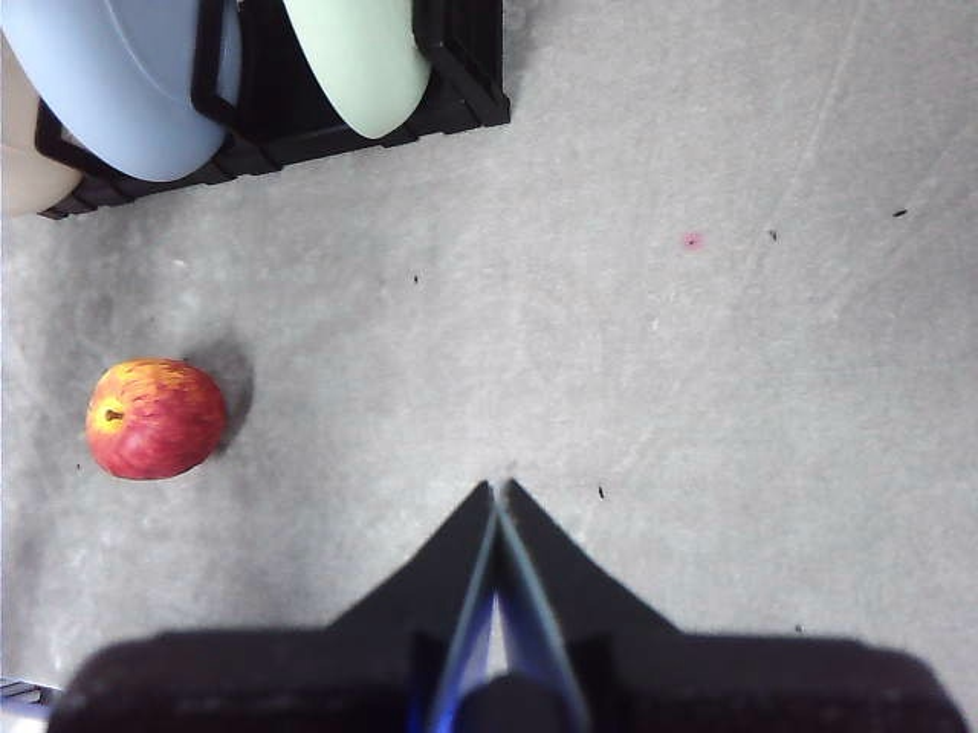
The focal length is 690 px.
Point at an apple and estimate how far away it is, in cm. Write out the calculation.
Location: (158, 416)
Edges: (155, 359), (155, 478)
Size in the image = 478 − 359 = 119 px
Actual size ≈ 7.1 cm
Depth = focal length × actual size / size in the image = 690 × 7.1 / 119 = 41.2 cm
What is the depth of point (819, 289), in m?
0.315
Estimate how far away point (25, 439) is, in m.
0.533
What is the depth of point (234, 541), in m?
0.435
